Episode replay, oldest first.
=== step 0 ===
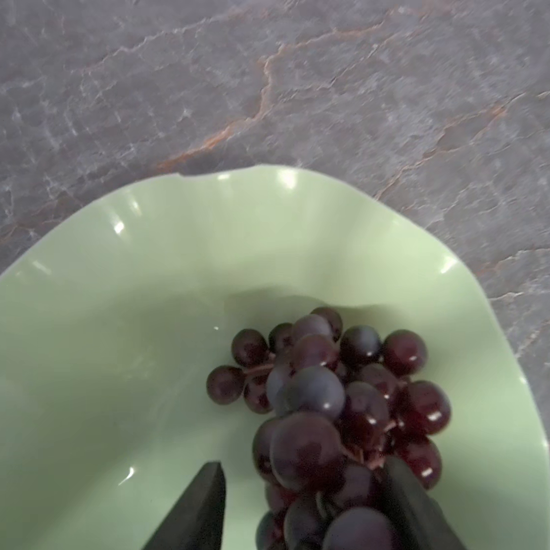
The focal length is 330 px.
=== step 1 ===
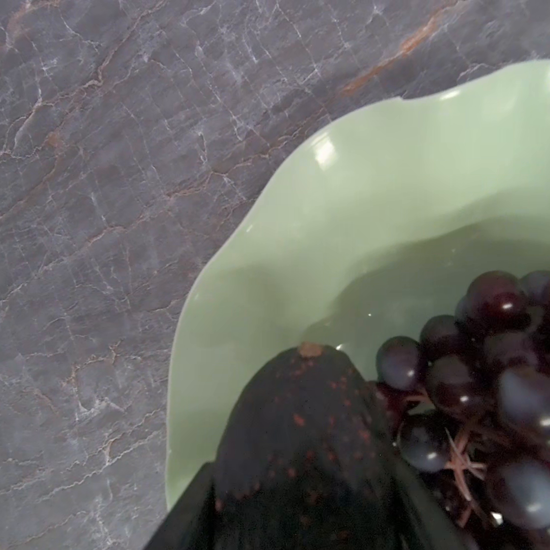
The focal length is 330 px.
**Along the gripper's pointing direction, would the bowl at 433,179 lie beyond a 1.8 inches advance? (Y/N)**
Y

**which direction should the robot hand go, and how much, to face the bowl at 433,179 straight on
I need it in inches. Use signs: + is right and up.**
(2.0, 2.7)

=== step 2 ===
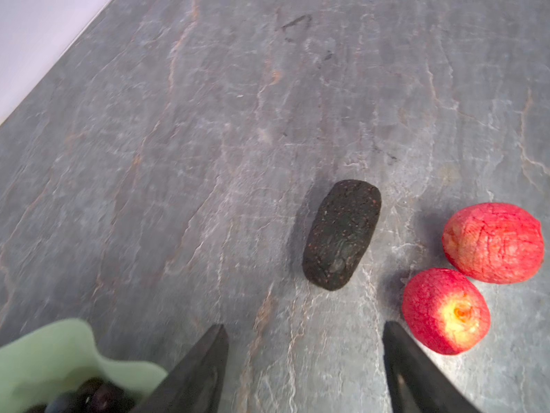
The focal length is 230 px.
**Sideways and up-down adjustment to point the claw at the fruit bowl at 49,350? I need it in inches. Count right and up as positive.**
(-6.6, -2.6)

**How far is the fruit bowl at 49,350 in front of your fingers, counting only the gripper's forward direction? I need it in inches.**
1.6

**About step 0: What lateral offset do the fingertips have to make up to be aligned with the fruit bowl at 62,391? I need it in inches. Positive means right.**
-3.8

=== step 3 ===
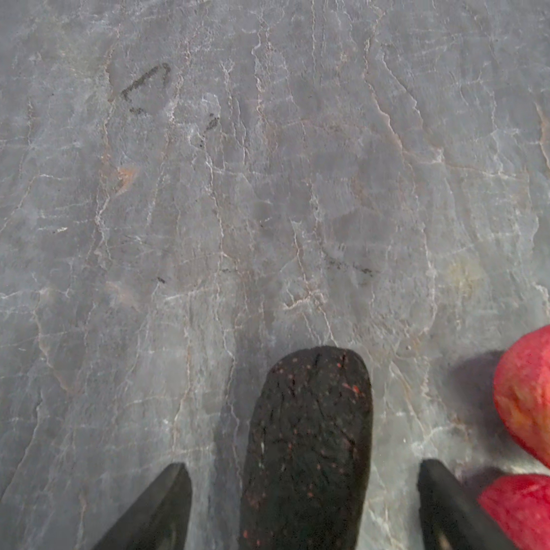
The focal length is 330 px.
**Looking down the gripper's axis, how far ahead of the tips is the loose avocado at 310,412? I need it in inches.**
1.0

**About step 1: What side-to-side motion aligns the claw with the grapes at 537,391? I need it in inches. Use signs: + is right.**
2.6

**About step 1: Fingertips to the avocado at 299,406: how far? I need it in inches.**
1.4

